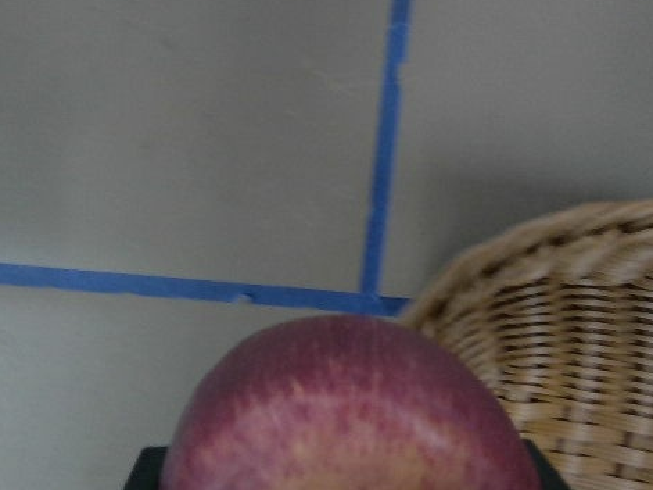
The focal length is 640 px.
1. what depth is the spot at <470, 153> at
Roughly 12.3 inches
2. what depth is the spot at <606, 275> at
Roughly 12.2 inches
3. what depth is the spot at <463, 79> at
Roughly 12.2 inches
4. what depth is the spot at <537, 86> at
Roughly 12.5 inches
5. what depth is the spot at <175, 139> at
Roughly 11.5 inches
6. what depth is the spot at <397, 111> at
Roughly 12.1 inches
